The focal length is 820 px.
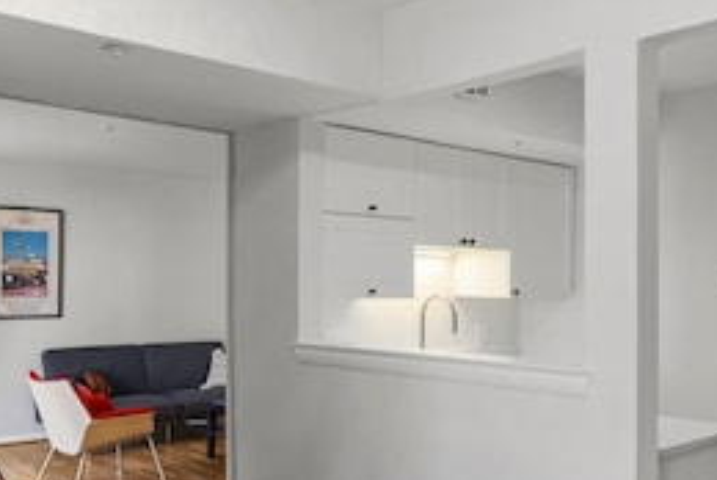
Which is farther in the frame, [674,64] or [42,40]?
[674,64]

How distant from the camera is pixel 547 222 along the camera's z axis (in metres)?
4.91

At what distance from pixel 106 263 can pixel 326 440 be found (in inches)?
171

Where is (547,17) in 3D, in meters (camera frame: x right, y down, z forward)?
(0.56, -0.67, 2.58)

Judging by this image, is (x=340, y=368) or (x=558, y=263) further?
(x=558, y=263)

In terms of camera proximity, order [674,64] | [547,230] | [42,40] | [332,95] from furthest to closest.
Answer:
[547,230] → [674,64] → [332,95] → [42,40]

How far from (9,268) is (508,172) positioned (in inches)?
162

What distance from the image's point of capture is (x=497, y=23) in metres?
2.74

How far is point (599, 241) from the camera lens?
7.84 ft

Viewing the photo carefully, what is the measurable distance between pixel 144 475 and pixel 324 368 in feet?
9.25

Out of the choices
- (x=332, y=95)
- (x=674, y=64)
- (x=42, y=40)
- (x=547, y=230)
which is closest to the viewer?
(x=42, y=40)

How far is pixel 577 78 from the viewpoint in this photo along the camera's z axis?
177 inches

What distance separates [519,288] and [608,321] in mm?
2369

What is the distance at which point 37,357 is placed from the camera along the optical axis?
21.5ft

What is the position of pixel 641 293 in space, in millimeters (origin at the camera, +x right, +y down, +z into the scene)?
(767, 155, 2308)

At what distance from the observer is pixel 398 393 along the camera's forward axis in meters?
2.99

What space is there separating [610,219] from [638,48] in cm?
47

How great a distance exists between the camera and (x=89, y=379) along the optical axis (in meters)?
5.91

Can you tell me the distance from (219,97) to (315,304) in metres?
0.97

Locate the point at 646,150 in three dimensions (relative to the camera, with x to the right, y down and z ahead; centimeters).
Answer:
(79, -24, 236)

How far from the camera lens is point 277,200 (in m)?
3.53

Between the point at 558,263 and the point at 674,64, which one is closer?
the point at 674,64

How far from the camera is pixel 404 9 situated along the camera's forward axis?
10.0ft
